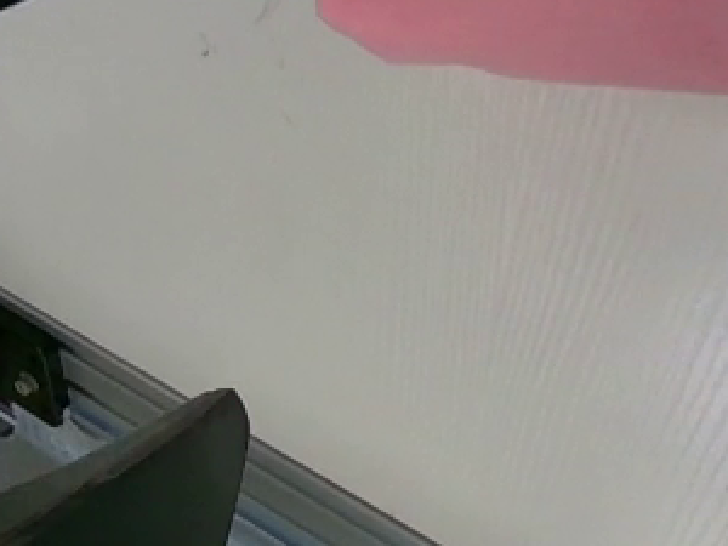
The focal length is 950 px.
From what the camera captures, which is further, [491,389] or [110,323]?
[110,323]

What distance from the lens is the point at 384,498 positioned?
441 mm

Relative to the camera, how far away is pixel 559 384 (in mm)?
334

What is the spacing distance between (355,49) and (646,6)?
126mm

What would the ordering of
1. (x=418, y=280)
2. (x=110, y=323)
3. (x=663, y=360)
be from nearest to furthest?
(x=663, y=360)
(x=418, y=280)
(x=110, y=323)

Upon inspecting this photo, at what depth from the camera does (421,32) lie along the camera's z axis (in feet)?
0.826

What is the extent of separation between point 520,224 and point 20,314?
34.6cm

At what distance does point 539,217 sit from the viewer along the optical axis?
30.1 centimetres

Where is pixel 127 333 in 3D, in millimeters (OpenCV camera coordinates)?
(-117, 31, 501)

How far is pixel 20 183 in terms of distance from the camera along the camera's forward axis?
0.485 meters

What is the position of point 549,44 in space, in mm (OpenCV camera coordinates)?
(46, -56, 230)

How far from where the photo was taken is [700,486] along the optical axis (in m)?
0.317

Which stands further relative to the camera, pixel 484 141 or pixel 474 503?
pixel 474 503

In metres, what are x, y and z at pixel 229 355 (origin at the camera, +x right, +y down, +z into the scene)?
(-0.061, 0.039, 0.455)

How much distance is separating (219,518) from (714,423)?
0.208 metres

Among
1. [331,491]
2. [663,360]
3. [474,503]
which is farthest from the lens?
[331,491]

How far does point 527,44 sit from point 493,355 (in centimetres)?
14.3

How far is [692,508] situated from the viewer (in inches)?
12.78

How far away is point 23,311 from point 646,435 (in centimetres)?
36.9

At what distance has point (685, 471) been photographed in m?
0.317

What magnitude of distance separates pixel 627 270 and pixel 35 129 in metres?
0.287

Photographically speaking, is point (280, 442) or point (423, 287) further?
point (280, 442)

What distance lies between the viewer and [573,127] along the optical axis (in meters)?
0.276
